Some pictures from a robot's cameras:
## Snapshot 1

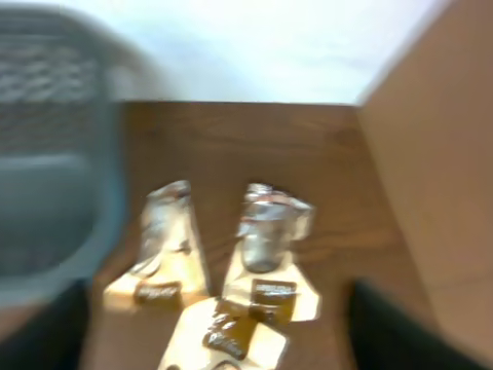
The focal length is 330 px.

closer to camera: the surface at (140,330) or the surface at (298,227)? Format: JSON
{"result": "surface at (140,330)"}
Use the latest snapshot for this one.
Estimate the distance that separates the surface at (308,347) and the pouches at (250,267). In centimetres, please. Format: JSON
{"result_cm": 15.3}
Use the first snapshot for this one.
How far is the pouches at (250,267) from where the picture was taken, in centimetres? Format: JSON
{"result_cm": 55.2}
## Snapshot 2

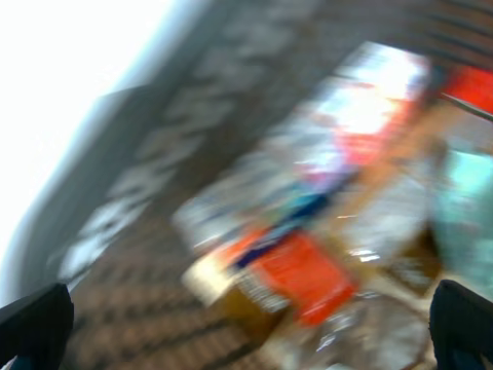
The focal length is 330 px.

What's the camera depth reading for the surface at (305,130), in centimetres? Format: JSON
{"result_cm": 32.5}
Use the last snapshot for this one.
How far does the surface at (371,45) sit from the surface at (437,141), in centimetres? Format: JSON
{"result_cm": 11.7}
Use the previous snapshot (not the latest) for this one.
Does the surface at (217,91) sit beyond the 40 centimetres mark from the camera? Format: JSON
{"result": true}
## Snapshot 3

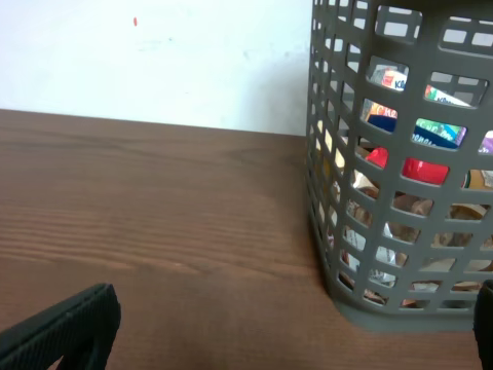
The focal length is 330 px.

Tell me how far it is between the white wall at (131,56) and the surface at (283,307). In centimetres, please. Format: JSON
{"result_cm": 47.7}
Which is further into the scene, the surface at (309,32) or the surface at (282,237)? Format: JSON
{"result": "surface at (309,32)"}
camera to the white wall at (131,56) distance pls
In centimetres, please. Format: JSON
{"result_cm": 56.9}
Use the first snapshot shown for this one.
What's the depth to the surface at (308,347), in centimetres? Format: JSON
{"result_cm": 53.3}
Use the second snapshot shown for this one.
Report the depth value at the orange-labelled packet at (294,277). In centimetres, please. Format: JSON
{"result_cm": 30.8}
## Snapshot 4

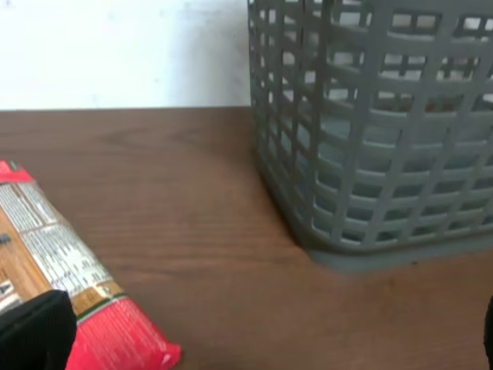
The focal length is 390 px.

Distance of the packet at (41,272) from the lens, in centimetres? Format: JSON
{"result_cm": 27.3}
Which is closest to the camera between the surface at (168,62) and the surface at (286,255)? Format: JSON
{"result": "surface at (286,255)"}
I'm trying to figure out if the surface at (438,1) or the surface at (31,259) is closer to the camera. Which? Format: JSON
{"result": "surface at (438,1)"}
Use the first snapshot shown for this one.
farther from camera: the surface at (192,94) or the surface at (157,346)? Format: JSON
{"result": "surface at (192,94)"}
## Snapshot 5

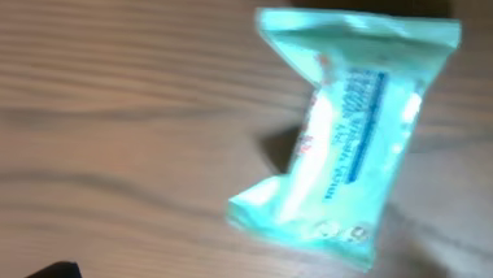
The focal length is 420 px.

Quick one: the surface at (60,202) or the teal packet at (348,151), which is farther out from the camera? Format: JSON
{"result": "surface at (60,202)"}
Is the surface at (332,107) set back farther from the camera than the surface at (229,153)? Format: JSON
{"result": false}
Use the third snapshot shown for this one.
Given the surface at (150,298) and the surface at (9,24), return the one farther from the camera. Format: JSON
{"result": "surface at (9,24)"}
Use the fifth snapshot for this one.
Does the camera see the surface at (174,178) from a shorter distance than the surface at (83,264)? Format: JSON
{"result": true}
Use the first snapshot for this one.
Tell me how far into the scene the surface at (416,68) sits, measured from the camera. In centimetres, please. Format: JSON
{"result_cm": 64.5}
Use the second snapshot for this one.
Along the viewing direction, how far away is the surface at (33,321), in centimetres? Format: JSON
{"result_cm": 7.6}
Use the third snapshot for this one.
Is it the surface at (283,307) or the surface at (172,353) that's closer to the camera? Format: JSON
{"result": "surface at (172,353)"}
